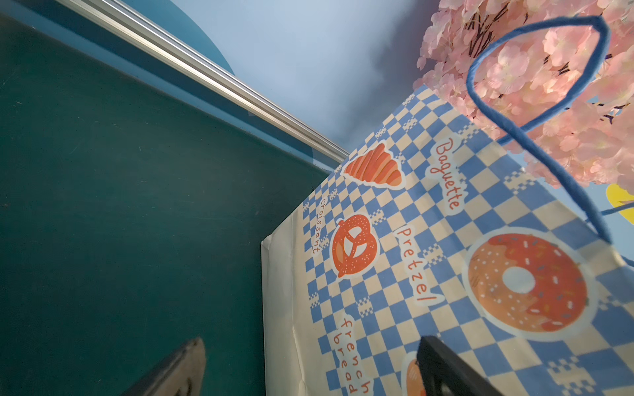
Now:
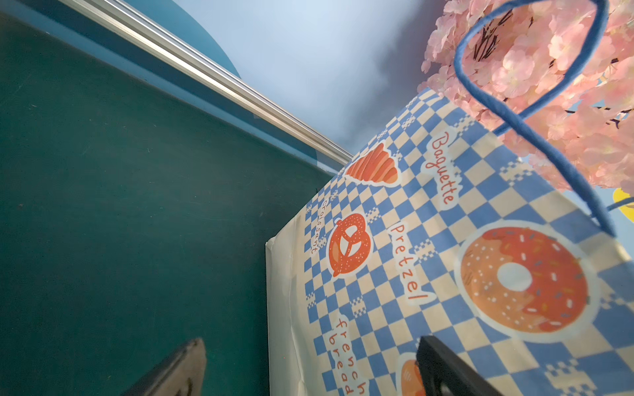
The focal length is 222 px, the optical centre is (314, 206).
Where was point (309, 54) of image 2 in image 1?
[304, 51]
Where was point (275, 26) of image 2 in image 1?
[269, 22]
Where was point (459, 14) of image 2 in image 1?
[455, 9]
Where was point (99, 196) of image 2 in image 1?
[89, 196]
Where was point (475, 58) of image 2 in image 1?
[471, 55]
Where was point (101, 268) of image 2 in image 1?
[91, 269]
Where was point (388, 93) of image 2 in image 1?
[384, 90]
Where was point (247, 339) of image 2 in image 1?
[242, 339]
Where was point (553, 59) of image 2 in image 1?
[547, 55]
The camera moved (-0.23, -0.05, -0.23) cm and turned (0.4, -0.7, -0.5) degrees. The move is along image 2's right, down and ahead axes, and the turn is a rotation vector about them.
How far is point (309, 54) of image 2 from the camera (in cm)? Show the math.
In image 1: (304, 51)
Lens distortion: small, but non-square pixels can throw off triangulation
Depth by eye: about 42.6 cm
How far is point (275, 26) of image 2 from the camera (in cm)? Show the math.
In image 1: (269, 22)
Lens distortion: small, but non-square pixels can throw off triangulation
Depth by eye: about 37.5 cm
